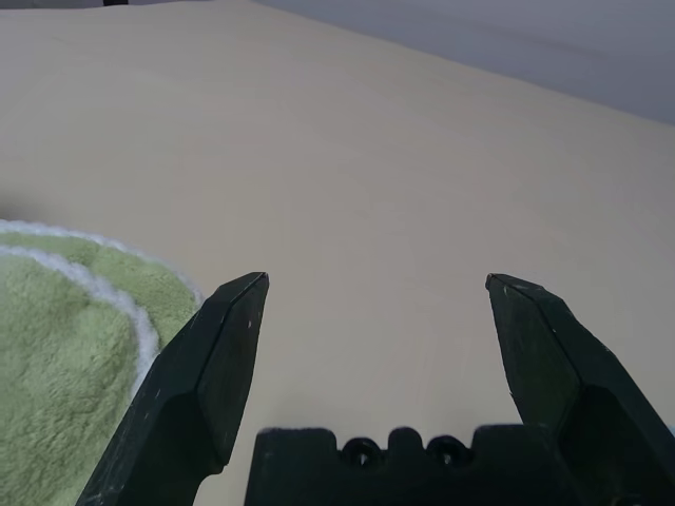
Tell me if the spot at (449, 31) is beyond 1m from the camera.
nope
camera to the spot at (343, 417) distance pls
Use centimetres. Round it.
It's about 20cm away.
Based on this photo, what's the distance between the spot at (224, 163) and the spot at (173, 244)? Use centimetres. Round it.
About 12cm.
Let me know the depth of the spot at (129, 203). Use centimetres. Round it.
I'd say 29cm.
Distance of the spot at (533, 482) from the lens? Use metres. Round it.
I'd estimate 0.06m.
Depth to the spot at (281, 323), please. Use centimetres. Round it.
Depth: 24cm.
